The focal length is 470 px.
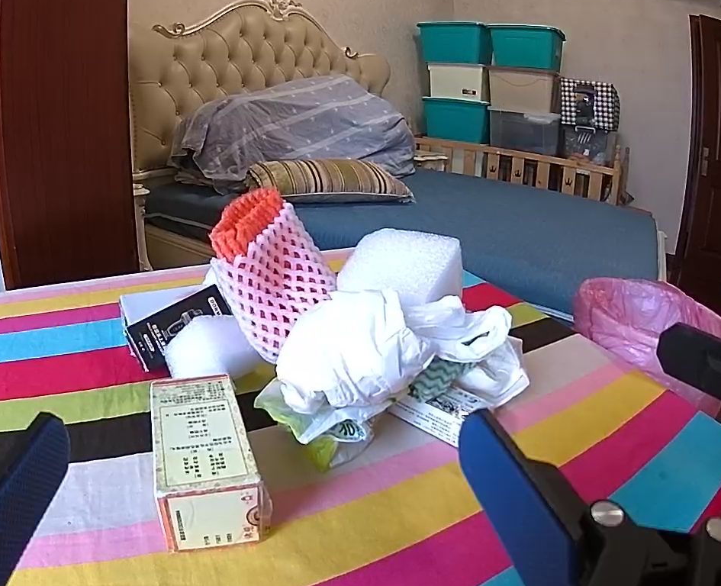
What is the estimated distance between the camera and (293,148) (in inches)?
75.55

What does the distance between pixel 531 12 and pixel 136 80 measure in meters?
3.592

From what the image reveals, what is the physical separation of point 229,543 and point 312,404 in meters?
0.088

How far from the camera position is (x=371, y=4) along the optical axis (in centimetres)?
303.1

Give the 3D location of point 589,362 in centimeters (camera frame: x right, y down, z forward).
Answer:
(23.6, 6.9, 43.7)

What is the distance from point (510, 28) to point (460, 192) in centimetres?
196.3

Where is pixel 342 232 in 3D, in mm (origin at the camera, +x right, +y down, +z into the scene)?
(-49, -173, 1343)

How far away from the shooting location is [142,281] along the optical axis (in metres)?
0.538

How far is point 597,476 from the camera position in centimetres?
28.8

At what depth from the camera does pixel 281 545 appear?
8.91 inches

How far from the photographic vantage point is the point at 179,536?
203 mm

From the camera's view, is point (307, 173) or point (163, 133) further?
point (163, 133)

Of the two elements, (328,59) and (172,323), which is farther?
(328,59)

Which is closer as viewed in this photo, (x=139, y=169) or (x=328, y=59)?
(x=139, y=169)

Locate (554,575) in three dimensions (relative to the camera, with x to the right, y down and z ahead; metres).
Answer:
(0.037, 0.050, 0.069)

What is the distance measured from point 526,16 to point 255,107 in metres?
3.243

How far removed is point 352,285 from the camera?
0.956ft

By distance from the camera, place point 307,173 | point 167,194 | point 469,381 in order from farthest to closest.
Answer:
point 167,194 > point 307,173 > point 469,381

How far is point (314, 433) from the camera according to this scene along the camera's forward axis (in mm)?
241

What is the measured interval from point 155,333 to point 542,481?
12.71 inches

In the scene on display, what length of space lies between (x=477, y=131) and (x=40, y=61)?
3.322 m

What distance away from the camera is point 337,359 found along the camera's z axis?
0.782 ft

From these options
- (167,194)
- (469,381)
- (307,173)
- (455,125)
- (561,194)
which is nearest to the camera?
(469,381)
